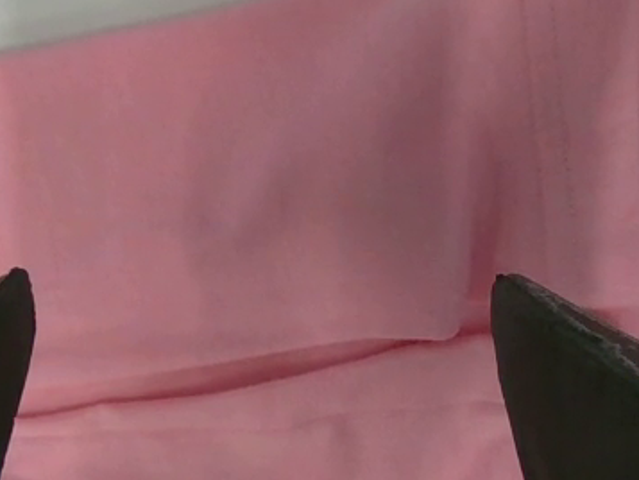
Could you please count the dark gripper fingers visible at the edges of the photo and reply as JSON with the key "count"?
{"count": 2}
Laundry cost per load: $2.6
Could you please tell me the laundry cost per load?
The laundry cost per load is $2.6.
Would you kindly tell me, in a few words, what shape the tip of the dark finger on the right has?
Tapered with a rounded end
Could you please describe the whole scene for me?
Pink fabric fills most of the view, with folded layers and a line of stitching near the upper right. A dark gripper finger reaches in from each side, and a strip of pale surface shows at the top left.
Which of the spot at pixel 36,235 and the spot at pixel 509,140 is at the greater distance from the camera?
the spot at pixel 36,235
